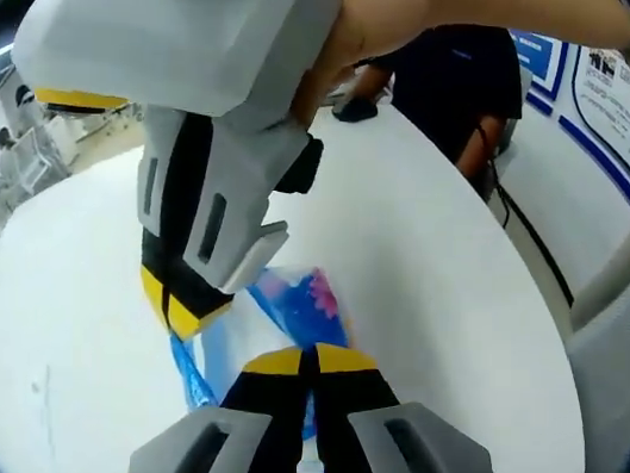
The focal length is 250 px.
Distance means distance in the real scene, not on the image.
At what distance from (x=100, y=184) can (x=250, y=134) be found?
1.568ft

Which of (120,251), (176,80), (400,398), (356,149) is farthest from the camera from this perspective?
(356,149)

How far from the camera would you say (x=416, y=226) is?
0.808 ft

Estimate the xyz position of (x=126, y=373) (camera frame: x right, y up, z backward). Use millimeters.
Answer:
(-163, -121, -149)

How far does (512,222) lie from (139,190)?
1.778m

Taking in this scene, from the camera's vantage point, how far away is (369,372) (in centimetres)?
7.7

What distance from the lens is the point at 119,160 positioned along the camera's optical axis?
1.263 ft

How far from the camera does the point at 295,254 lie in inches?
9.03

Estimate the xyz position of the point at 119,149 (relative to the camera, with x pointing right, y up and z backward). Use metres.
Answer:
(-2.261, 1.006, -2.136)

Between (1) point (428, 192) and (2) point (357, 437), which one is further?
(1) point (428, 192)

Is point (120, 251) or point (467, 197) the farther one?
point (467, 197)

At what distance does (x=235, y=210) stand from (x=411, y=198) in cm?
24.5

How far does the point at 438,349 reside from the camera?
6.52 inches

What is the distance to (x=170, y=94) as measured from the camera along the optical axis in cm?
4.0

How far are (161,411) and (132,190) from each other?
31.9 centimetres

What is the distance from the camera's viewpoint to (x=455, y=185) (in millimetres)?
289

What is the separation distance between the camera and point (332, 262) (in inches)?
8.76

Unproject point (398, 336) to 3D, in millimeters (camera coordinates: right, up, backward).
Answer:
(65, -77, -176)

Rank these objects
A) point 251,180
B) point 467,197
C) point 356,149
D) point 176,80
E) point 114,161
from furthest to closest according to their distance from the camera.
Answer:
point 114,161
point 356,149
point 467,197
point 251,180
point 176,80

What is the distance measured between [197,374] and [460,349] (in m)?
0.188

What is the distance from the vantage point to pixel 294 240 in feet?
0.786

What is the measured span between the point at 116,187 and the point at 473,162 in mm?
836

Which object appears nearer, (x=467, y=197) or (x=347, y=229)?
(x=347, y=229)
